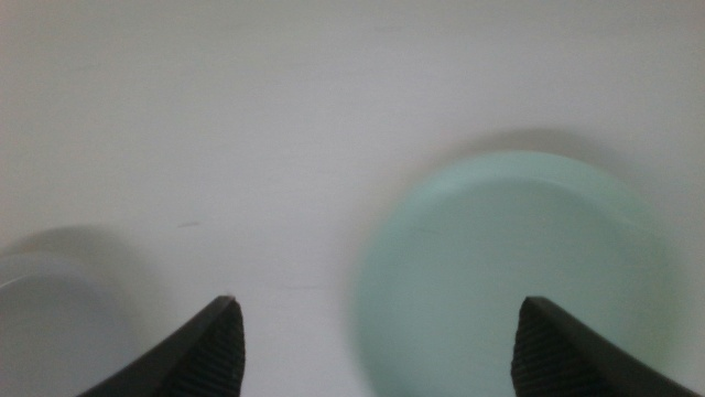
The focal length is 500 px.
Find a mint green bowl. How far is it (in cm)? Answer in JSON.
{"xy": [512, 270], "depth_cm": 30.0}
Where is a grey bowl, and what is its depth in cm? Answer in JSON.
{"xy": [50, 320], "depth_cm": 34.7}
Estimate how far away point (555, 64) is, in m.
0.322
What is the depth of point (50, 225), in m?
0.368
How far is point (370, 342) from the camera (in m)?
0.308
